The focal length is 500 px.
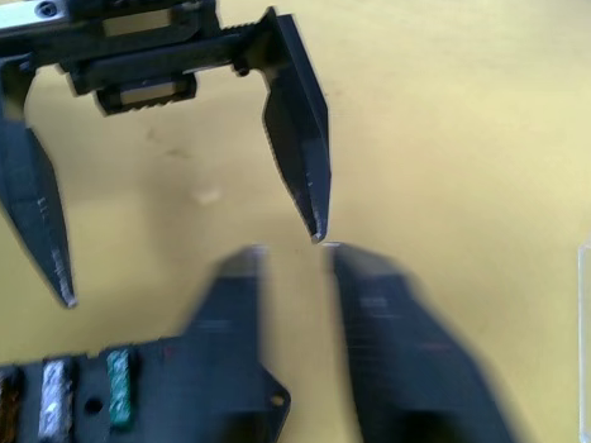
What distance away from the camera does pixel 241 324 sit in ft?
0.24

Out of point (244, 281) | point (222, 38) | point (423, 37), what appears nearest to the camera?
point (244, 281)

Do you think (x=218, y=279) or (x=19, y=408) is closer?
(x=218, y=279)

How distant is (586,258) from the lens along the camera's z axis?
217 mm

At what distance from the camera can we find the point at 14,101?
0.455ft

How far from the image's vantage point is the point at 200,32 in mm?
165

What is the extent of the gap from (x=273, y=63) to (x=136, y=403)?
0.11 meters

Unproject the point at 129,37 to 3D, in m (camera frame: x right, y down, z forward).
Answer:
(-0.053, -0.059, 0.154)

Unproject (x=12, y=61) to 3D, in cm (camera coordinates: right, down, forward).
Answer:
(-8.4, -4.8, 14.1)

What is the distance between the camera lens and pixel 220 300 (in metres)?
0.08

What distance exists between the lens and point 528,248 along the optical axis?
0.22 m

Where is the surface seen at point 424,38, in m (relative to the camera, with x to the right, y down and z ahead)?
(0.087, -0.124, 0.345)

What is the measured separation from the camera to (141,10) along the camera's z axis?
0.15 m

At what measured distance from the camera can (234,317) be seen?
0.07 m

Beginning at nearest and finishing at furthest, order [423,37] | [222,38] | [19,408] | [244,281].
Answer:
[244,281]
[19,408]
[222,38]
[423,37]

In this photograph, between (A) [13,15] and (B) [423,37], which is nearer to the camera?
(A) [13,15]

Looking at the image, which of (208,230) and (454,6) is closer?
(208,230)

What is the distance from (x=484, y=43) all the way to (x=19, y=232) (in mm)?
324

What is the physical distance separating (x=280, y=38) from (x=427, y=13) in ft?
0.84

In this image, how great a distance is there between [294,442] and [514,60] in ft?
0.95

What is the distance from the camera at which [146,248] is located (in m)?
0.20

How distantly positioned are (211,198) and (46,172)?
95 mm

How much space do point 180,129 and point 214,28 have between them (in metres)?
0.09
